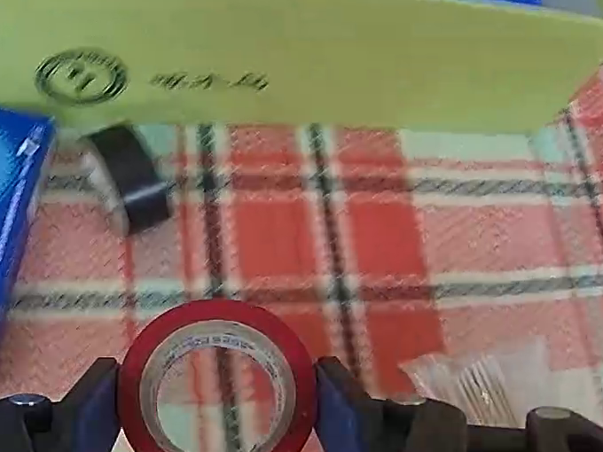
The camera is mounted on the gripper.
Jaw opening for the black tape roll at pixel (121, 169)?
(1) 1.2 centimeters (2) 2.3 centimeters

2

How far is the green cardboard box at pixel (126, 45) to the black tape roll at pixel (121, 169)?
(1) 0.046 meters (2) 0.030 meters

1

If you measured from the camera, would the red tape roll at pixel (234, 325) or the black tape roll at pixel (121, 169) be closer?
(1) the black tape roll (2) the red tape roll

2

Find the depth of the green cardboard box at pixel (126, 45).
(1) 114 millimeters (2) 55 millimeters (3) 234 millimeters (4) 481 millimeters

3

